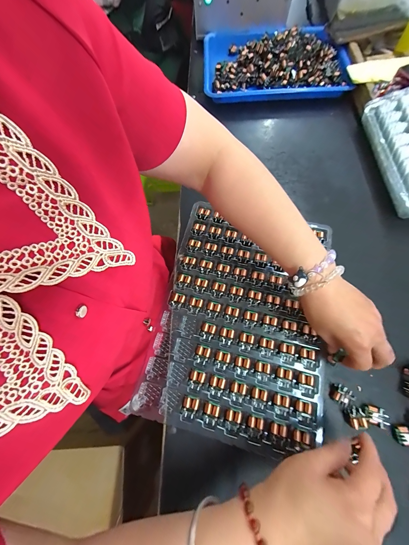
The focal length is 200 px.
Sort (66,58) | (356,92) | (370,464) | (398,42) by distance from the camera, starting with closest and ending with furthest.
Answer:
(66,58), (370,464), (356,92), (398,42)

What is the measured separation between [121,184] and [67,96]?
60 mm

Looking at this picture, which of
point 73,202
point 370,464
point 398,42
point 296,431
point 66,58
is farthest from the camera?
point 398,42

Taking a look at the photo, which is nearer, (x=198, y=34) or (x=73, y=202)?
(x=73, y=202)

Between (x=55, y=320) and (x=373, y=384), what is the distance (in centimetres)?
38.6

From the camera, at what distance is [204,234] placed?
0.344 metres

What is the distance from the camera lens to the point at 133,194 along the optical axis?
0.610ft

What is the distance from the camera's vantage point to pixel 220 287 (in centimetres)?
31.6

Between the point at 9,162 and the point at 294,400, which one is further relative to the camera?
the point at 294,400

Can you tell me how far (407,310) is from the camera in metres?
0.308

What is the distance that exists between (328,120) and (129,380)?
0.660m

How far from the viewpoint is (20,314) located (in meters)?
0.145

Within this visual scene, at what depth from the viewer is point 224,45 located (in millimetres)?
527

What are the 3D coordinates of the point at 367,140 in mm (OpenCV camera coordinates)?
(327, -264, 404)

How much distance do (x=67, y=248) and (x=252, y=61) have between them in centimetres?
60.4

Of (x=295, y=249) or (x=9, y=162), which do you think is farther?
(x=295, y=249)

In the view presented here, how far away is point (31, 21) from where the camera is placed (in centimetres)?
10.5

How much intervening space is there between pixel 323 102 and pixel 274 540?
70.6 centimetres

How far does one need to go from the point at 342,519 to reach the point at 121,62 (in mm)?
379

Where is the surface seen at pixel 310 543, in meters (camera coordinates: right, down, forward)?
(0.081, 0.207, 0.154)

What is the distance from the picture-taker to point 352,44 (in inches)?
18.26

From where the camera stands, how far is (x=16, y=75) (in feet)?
0.357

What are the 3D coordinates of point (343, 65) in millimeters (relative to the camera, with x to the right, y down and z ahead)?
(316, -472, 461)
